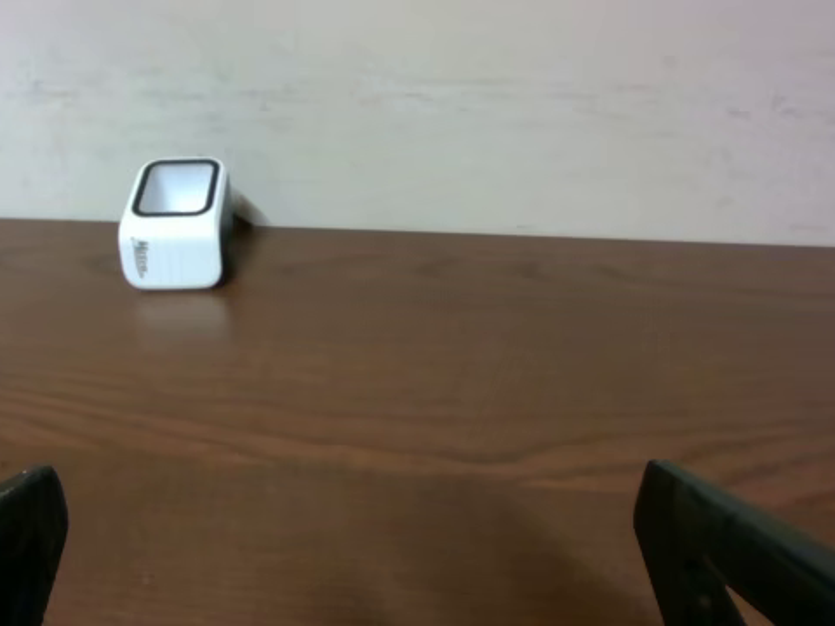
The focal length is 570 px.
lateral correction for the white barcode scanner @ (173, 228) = left
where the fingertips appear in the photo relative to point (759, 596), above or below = above
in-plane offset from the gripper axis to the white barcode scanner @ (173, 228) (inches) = left: 5.8 and down: 2.5
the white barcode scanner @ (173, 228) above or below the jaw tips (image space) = above
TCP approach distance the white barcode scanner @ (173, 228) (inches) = 15.3
